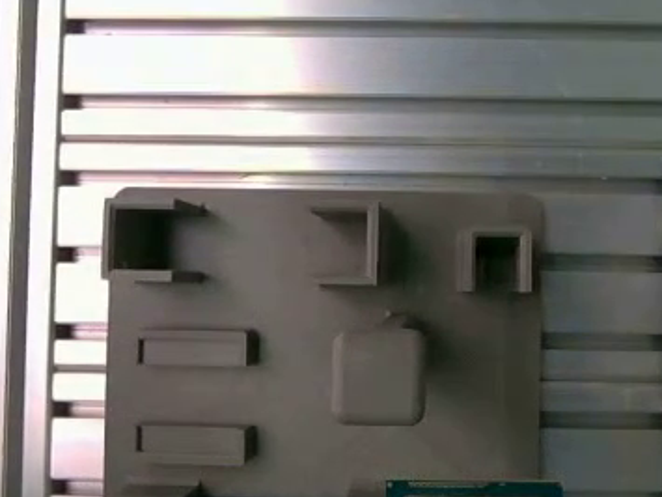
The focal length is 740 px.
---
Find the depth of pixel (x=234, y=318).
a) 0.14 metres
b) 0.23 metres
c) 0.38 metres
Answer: c
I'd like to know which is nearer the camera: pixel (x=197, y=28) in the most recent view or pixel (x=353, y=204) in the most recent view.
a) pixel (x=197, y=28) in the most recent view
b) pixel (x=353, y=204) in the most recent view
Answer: b
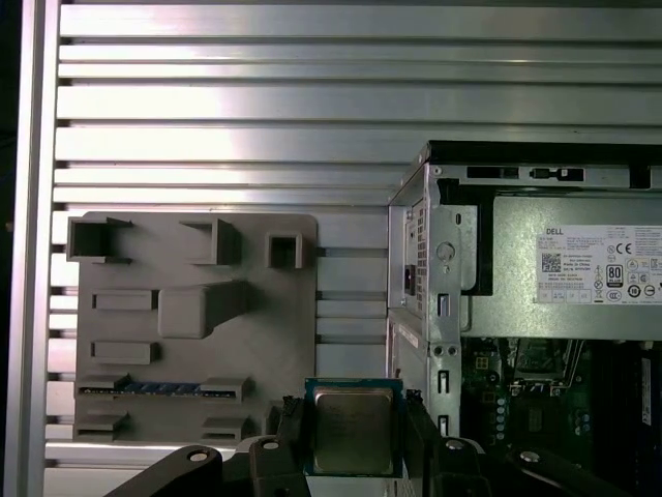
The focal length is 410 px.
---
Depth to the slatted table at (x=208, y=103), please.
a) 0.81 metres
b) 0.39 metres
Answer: b
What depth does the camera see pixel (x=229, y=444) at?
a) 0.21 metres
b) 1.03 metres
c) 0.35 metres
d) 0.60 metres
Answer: c
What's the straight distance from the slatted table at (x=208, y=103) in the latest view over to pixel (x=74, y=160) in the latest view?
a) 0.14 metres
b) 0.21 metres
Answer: a
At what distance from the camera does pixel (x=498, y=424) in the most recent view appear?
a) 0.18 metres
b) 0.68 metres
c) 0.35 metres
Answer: c
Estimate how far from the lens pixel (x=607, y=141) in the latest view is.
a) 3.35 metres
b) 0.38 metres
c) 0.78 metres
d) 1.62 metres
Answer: b
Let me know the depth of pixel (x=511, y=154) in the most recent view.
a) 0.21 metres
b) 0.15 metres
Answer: a
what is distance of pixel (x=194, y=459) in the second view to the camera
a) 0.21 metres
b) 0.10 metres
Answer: b
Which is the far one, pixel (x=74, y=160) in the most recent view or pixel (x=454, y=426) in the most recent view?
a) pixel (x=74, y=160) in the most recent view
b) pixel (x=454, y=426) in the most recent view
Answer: a
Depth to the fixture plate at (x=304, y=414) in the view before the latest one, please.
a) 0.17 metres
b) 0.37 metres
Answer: b
